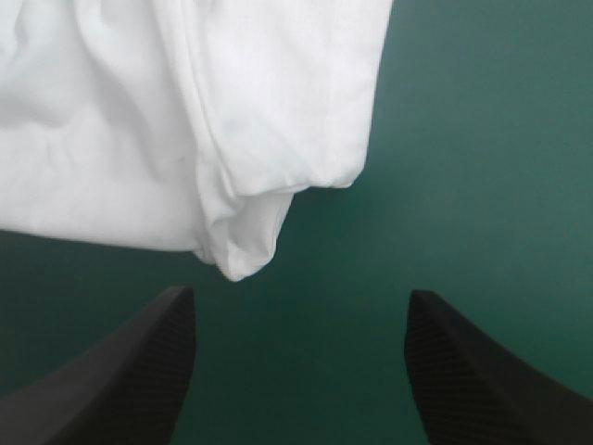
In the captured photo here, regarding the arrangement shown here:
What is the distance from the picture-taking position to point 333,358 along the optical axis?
9.04 inches

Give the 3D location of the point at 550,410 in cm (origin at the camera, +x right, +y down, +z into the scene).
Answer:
(3.8, 3.1, 6.9)

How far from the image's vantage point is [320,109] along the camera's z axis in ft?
0.664

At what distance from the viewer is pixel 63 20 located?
196 mm

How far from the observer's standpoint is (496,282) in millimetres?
221

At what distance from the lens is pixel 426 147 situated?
0.683ft

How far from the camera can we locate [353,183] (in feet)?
0.695

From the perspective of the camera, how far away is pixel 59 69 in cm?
19.9

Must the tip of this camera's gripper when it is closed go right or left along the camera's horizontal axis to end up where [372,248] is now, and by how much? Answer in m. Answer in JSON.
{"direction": "right", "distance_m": 0.036}

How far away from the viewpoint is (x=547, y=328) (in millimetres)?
225

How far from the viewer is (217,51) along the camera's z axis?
0.645 feet

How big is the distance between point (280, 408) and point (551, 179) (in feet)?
0.564

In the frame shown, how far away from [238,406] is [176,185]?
11.8cm

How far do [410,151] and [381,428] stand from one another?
142mm

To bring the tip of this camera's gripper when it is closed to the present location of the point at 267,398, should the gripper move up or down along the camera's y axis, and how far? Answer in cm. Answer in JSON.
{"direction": "down", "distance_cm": 6.8}

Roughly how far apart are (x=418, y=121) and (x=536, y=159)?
5.6 cm

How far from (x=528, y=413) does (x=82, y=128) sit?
0.652 ft

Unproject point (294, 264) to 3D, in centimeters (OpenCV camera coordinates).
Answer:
(-0.1, 3.1, 22.0)

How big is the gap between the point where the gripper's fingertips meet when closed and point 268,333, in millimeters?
111

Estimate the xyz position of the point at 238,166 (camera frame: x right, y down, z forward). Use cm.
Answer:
(-2.6, -1.6, 20.8)

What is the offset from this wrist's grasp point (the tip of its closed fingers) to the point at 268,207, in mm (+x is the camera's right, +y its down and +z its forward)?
(-14, -29, 89)

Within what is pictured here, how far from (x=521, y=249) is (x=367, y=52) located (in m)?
0.117
